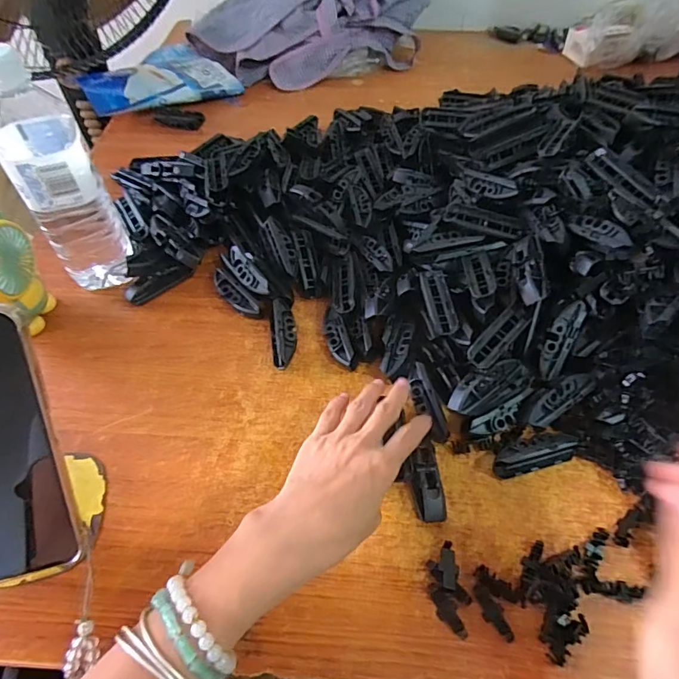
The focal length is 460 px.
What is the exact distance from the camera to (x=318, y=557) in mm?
266

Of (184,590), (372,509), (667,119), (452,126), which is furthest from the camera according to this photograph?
(452,126)

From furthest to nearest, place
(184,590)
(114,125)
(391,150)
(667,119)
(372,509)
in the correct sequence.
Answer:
1. (114,125)
2. (391,150)
3. (667,119)
4. (372,509)
5. (184,590)

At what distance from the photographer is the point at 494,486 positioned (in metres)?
0.360

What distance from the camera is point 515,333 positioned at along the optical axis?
377mm

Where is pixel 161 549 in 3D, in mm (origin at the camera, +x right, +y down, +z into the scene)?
(-127, 149, 329)

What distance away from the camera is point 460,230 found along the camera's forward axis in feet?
1.453

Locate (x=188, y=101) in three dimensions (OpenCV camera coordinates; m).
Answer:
(-0.223, -0.351, 0.683)

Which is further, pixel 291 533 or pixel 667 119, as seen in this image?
pixel 667 119

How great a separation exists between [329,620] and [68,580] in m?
0.178

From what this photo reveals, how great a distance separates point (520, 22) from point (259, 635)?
1.061 metres

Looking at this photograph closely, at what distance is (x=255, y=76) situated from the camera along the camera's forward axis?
735 mm

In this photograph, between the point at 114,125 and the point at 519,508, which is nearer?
the point at 519,508

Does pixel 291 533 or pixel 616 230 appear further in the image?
pixel 616 230

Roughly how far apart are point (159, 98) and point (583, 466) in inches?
27.51

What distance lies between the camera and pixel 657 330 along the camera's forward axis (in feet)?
1.176

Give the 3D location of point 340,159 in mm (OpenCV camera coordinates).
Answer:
(2, -227, 585)

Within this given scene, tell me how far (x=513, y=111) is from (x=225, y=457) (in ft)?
1.492

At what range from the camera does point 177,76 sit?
26.83 inches

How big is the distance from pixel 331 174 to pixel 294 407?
28.4 cm

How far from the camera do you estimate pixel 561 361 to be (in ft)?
1.266

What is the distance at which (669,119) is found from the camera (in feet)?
1.384

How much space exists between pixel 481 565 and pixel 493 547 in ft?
0.057
